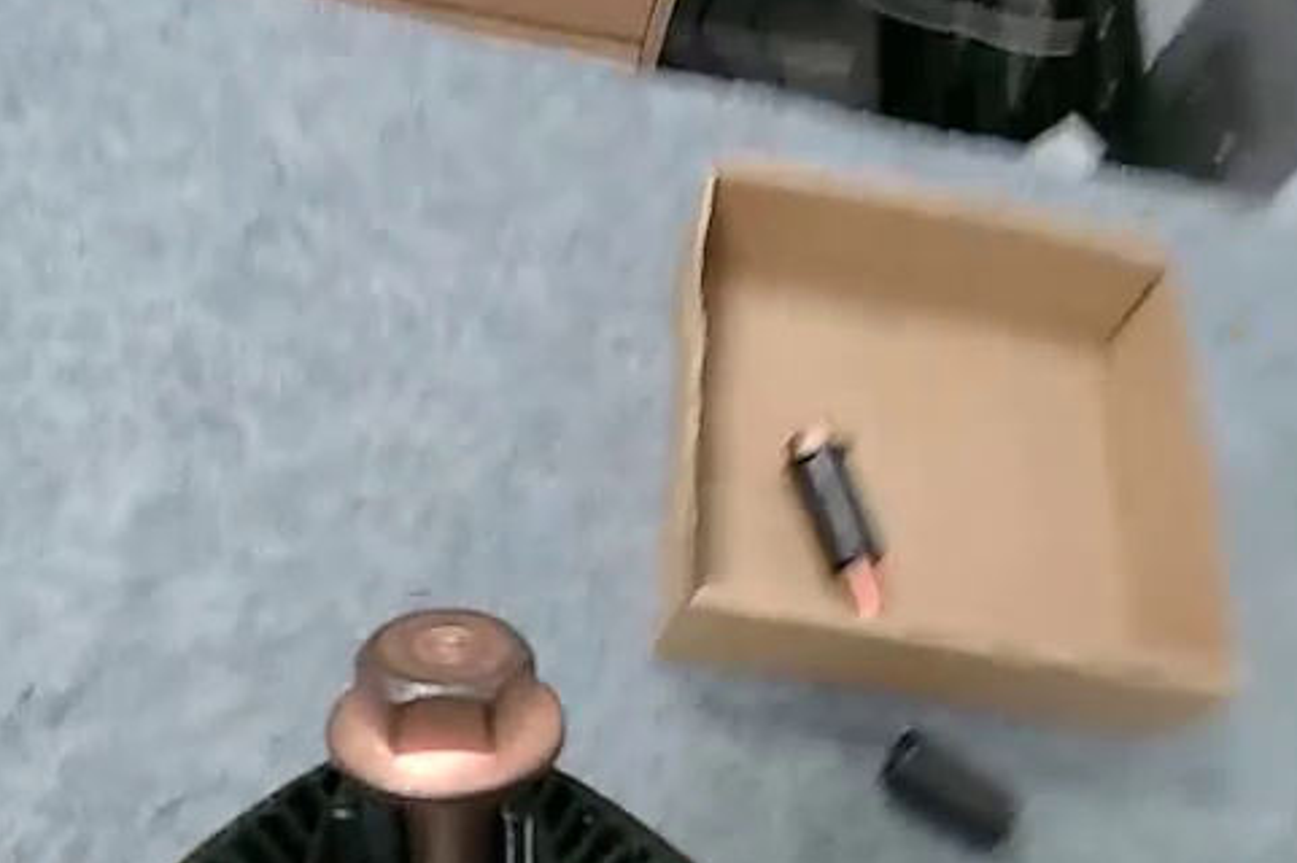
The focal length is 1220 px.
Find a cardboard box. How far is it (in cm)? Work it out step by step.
Position in the image: (923, 662)
Edges: (675, 403), (1215, 488)
Span in pixels = sqrt((1215 - 675)^2 + (488 - 403)^2) = 547 px
True span ≈ 15.1 cm
Distance = focal length * true span / span in pixels = 1220 * 15.1 / 547 = 33.7 cm
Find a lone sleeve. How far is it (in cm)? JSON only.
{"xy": [947, 788], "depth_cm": 32.3}
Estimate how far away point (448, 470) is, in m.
0.38
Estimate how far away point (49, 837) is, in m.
0.32
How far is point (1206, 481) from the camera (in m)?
0.34
